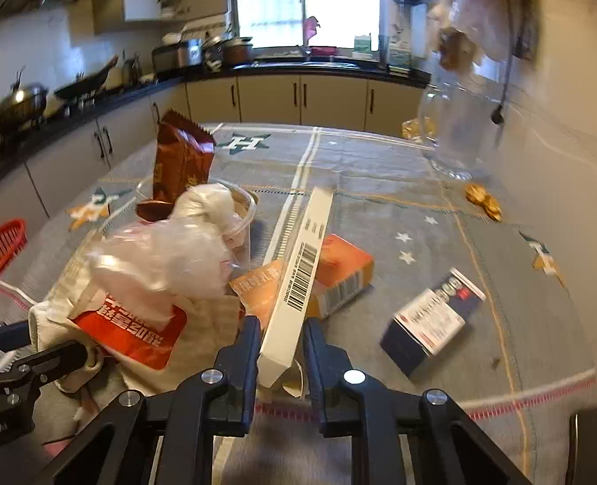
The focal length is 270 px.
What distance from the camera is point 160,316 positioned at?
0.12 metres

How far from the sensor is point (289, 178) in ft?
1.15

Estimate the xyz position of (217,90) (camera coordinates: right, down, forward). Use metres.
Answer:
(-0.470, -0.923, 1.397)

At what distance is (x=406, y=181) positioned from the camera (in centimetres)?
35.9

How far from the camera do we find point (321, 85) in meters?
1.30

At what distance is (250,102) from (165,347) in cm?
158.6

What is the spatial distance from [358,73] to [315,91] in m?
0.27

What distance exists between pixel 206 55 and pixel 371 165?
6.108ft

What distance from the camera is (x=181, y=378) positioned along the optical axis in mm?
123

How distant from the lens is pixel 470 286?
0.17m

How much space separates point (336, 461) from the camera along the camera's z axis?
0.366ft

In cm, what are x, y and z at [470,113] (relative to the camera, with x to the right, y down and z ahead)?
(27.5, -20.6, 33.0)

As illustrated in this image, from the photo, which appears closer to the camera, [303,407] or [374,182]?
[303,407]

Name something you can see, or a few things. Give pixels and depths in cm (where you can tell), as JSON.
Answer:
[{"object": "crumpled clear plastic bag", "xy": [168, 258]}, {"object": "brown snack wrapper", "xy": [182, 160], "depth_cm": 15.0}, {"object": "blue-and-white box", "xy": [434, 320], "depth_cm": 14.8}, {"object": "glass jug", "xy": [456, 134]}, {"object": "long white barcoded box", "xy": [301, 267], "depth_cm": 12.6}, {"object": "orange box", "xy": [341, 271], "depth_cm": 18.8}]

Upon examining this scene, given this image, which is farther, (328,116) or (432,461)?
(328,116)

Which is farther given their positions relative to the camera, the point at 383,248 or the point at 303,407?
the point at 383,248

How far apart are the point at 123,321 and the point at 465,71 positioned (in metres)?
1.15

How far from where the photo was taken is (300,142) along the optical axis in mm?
456
